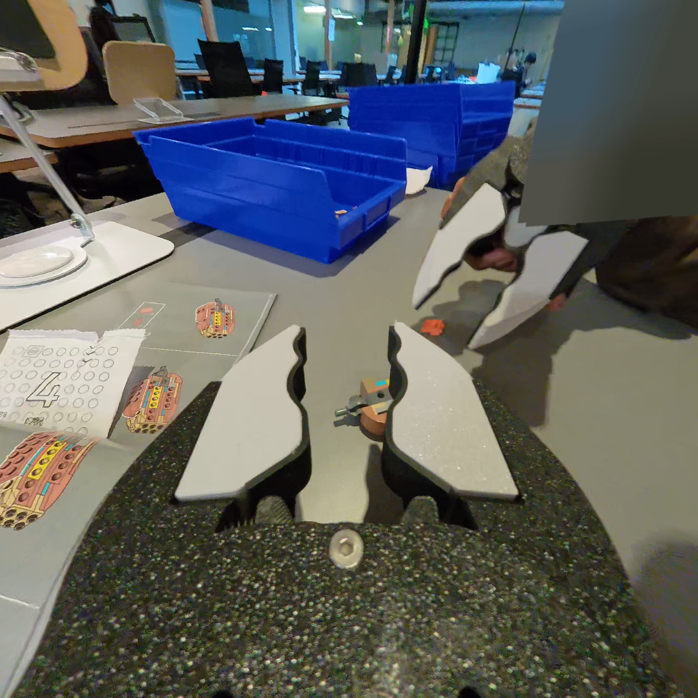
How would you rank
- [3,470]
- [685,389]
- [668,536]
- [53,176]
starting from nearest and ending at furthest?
[3,470]
[668,536]
[685,389]
[53,176]

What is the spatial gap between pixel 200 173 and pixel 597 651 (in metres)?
0.449

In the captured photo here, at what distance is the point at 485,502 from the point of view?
0.061m

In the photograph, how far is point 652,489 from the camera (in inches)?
6.90

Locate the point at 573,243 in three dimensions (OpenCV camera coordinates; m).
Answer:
(0.138, -0.065, 0.181)

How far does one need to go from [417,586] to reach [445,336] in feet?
0.785

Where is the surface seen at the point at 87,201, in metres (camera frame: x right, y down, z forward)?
(-1.756, -0.986, 1.964)

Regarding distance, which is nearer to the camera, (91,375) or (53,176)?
(91,375)

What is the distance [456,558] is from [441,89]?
2.235 ft

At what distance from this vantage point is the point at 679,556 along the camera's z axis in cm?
15.1

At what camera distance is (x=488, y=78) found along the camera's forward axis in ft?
15.679

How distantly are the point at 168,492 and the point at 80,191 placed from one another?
242.5 centimetres

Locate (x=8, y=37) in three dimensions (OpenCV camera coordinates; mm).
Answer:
(-316, -288, 271)

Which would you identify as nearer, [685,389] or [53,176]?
[685,389]

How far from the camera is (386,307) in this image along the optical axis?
0.296m

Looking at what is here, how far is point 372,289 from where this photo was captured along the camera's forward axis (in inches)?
12.51

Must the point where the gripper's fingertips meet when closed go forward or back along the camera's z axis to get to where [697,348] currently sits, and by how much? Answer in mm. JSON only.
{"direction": "forward", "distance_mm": 124}

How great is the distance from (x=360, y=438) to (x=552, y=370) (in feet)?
0.566

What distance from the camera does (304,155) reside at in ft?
1.574

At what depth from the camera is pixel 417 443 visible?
73 mm

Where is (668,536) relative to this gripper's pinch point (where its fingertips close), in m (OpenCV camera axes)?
(0.173, 0.110, 0.013)

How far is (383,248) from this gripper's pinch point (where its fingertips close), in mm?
279

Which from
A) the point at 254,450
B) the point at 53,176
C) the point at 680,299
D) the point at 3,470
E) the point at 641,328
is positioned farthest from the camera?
the point at 53,176

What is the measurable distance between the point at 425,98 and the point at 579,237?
52.3cm

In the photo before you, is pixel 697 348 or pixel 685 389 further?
pixel 697 348

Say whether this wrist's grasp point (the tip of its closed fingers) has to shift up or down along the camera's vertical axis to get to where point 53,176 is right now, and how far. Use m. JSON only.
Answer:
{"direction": "up", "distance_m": 0.183}

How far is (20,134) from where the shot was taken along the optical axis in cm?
30.4
